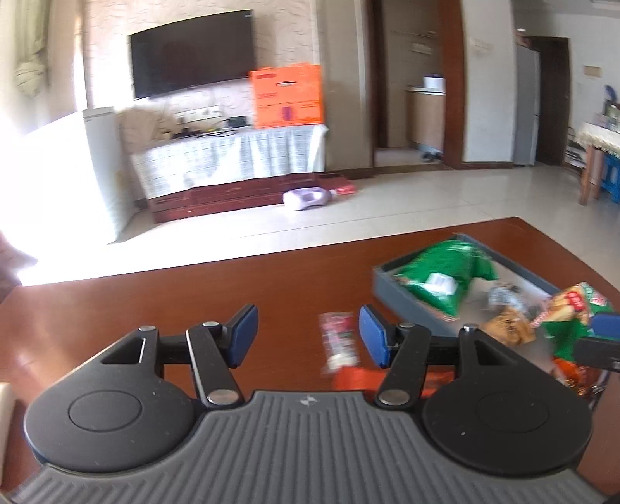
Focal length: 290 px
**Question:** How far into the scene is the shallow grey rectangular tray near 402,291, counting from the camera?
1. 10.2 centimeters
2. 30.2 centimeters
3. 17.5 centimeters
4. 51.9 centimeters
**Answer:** 2. 30.2 centimeters

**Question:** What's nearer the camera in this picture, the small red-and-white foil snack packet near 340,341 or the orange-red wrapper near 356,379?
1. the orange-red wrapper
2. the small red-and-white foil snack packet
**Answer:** 1. the orange-red wrapper

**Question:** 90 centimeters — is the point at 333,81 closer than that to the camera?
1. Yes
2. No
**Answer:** 2. No

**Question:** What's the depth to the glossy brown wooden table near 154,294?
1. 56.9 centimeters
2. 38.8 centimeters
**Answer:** 2. 38.8 centimeters

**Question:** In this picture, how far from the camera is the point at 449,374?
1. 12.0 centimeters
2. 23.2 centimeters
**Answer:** 2. 23.2 centimeters

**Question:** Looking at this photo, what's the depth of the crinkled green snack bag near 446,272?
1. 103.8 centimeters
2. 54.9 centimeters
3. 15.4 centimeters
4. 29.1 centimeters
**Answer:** 4. 29.1 centimeters

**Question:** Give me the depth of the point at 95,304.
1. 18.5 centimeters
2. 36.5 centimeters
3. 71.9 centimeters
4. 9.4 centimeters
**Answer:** 2. 36.5 centimeters

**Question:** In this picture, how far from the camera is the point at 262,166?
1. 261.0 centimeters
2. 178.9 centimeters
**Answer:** 2. 178.9 centimeters

